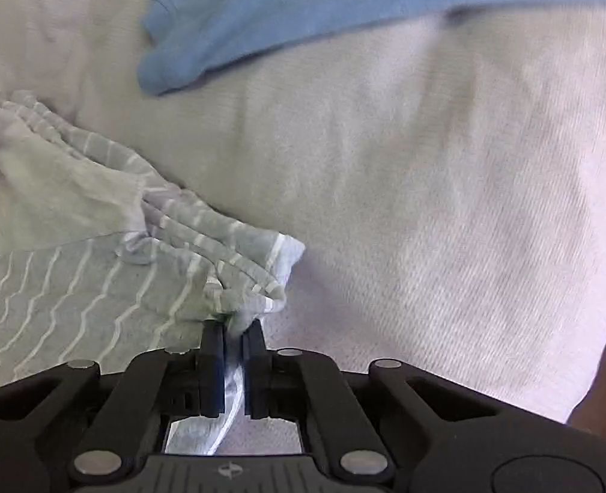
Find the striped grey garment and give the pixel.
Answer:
(92, 279)

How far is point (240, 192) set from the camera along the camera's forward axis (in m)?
0.23

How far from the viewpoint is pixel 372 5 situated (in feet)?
0.76

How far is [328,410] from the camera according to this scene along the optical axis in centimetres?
7.5

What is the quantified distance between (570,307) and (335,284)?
0.12 meters

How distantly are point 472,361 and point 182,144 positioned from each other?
0.651ft

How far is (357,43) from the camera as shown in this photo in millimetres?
226

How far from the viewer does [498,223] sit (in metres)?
0.19

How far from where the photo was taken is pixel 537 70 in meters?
0.19

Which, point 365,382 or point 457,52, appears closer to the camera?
point 365,382

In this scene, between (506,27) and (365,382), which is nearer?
(365,382)

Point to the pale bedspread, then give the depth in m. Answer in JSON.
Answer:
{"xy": [445, 182], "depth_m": 0.195}

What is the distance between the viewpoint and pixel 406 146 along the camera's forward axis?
0.664 ft

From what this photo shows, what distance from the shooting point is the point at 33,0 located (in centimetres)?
34.1

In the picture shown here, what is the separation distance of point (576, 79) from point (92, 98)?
0.33 metres

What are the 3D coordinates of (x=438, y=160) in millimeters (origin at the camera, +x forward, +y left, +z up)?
(197, -63, 38)

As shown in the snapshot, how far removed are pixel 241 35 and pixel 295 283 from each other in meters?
0.15

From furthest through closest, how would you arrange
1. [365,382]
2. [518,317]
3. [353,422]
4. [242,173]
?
[242,173], [518,317], [365,382], [353,422]

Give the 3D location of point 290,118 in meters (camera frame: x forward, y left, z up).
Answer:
(0.230, 0.006, 0.067)
